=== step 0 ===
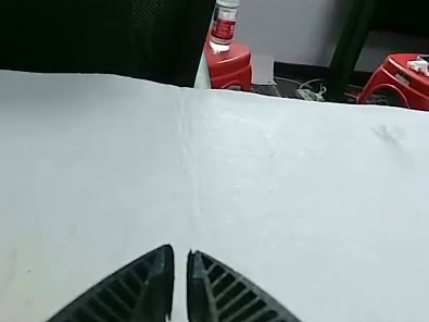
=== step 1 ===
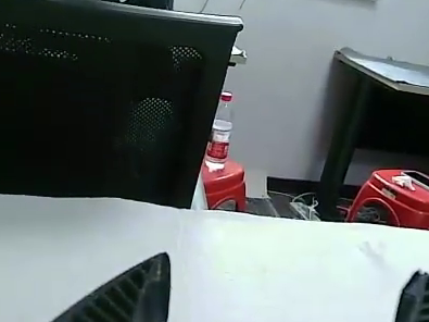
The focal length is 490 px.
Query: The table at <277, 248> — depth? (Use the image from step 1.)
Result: Around 45.9 cm
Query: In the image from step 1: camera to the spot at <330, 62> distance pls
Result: Around 219.0 cm
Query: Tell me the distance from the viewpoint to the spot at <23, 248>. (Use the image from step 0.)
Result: Around 26.7 cm
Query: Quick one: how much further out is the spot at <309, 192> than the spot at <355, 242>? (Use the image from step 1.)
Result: Around 181.9 cm
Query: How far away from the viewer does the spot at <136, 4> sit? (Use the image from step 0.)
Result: Around 50.9 cm
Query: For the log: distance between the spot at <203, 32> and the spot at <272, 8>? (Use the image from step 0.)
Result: Around 161.7 cm
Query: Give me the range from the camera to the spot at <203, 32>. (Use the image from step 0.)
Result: Around 55.5 cm
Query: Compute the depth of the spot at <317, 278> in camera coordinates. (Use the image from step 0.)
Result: Around 29.0 cm
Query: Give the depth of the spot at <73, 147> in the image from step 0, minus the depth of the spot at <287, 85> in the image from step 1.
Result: -182.6 cm
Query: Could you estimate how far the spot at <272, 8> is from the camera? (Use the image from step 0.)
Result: Around 207.8 cm
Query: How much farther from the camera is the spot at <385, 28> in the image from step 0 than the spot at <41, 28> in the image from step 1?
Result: 158.5 cm
